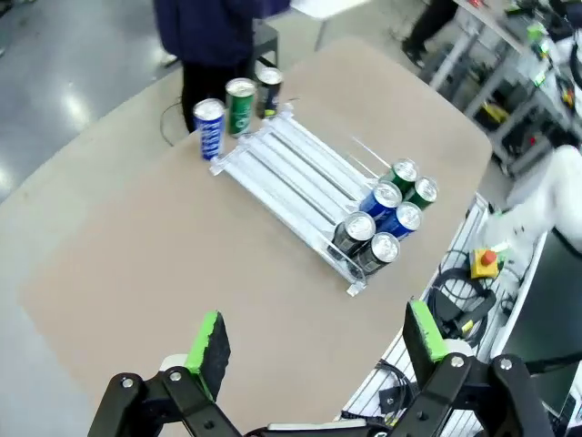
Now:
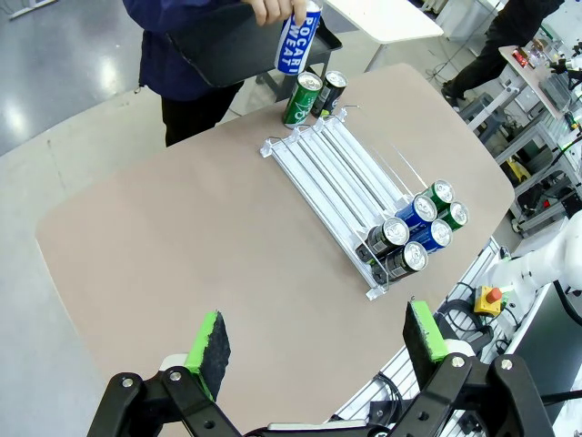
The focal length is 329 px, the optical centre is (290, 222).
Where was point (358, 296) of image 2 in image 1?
[339, 294]
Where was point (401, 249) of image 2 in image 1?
[369, 244]
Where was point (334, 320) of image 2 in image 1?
[318, 325]
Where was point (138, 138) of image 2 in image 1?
[109, 170]
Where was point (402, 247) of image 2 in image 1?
[369, 241]
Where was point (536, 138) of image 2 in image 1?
[506, 76]
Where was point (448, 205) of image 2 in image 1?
[413, 183]
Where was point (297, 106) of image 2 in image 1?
[236, 115]
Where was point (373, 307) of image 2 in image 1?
[356, 303]
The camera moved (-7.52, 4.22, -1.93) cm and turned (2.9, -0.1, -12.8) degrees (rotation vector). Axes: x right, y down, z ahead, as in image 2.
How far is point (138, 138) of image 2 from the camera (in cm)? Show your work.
Same point in image 1: (109, 170)
Lens distortion: too large to triangulate
Depth ≈ 158.1 cm
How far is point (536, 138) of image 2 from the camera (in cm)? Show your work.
Same point in image 1: (506, 76)
Lens distortion: too large to triangulate
Depth ≈ 214.9 cm
